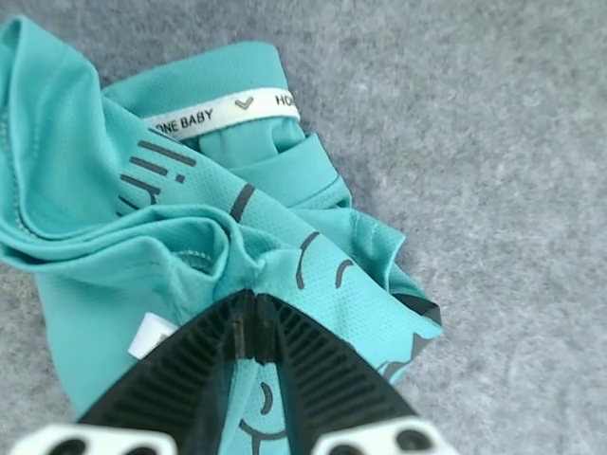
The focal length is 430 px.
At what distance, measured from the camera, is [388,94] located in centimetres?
17.7

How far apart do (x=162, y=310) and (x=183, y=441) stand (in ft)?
0.19

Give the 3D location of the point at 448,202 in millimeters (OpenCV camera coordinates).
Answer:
(63, -8, 180)

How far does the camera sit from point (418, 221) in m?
0.18

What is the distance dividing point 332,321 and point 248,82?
0.271 ft

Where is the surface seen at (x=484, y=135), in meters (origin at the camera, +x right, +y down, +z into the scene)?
(0.077, -0.036, 0.179)

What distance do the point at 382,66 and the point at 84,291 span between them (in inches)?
5.43

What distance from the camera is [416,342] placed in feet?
0.45

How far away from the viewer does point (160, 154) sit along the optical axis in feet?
0.42

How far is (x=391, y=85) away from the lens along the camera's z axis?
177 millimetres

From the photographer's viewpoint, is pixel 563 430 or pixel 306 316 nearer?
pixel 306 316

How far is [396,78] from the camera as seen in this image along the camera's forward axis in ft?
0.58

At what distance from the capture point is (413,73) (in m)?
0.18

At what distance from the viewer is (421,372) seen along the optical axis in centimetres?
18.5

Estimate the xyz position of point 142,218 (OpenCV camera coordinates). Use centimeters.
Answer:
(-4.3, -0.1, 12.2)

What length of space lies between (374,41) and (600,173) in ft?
0.36

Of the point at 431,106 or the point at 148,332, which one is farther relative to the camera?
the point at 431,106

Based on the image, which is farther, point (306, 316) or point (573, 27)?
point (573, 27)

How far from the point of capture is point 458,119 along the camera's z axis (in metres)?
0.18

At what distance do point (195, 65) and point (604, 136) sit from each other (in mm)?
166

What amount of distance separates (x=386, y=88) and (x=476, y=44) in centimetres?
4.1
